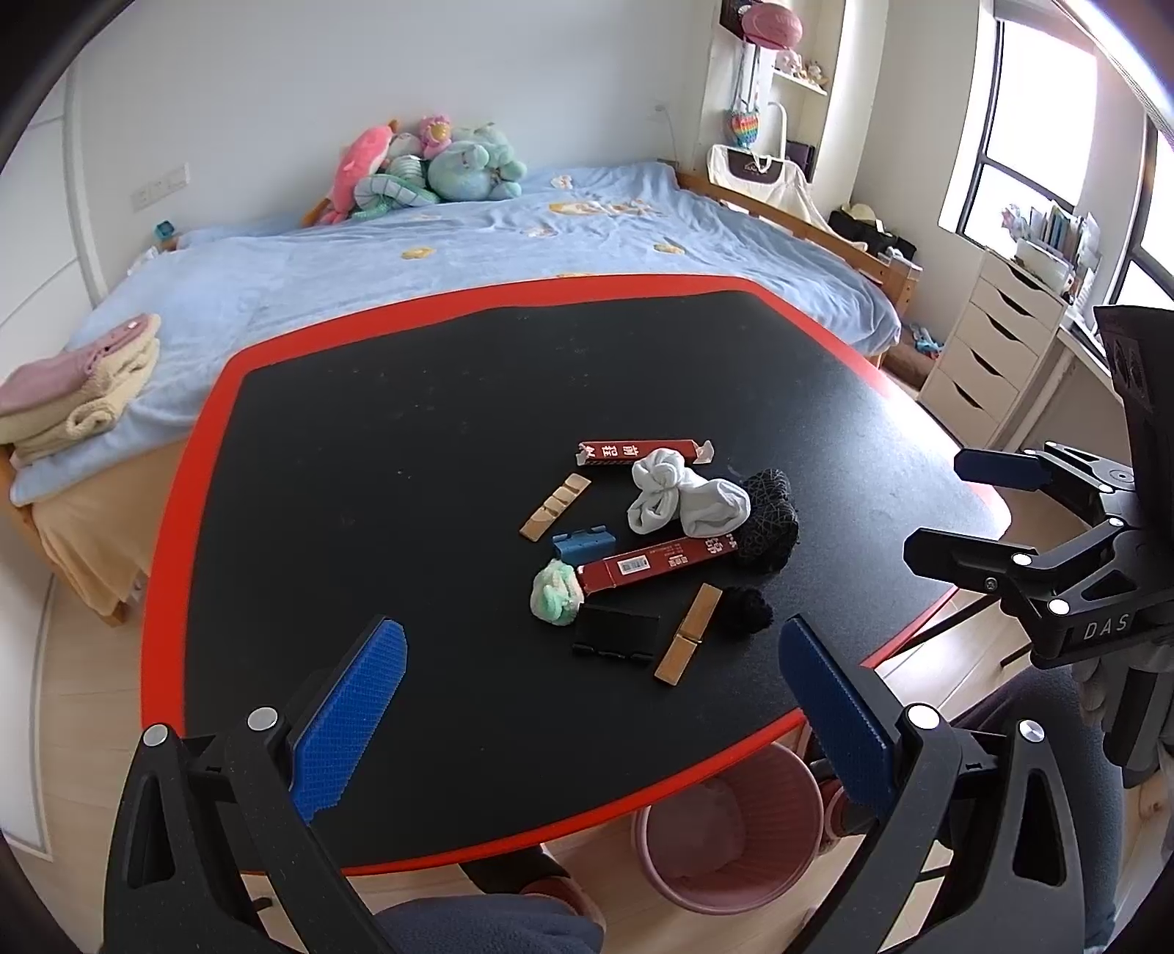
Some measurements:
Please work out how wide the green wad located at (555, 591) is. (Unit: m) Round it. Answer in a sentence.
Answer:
The physical width of the green wad located at (555, 591) comes out to 0.03m.
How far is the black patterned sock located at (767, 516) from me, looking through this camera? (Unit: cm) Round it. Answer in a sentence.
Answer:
From the lens, the black patterned sock located at (767, 516) is about 24cm away.
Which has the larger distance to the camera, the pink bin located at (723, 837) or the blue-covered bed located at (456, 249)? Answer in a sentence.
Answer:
Of the pink bin located at (723, 837) and the blue-covered bed located at (456, 249), the more remote from the camera is the blue-covered bed.
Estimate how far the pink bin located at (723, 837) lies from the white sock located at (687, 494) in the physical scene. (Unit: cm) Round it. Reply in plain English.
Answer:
Straight-line distance, the white sock located at (687, 494) to the pink bin located at (723, 837): 54cm.
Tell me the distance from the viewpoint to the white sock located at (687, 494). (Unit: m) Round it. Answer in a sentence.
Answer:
Looking through the camera, the white sock located at (687, 494) is about 0.25m away.
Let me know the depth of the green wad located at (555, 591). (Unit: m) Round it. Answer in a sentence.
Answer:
The camera sees the green wad located at (555, 591) at a depth of 0.22m.
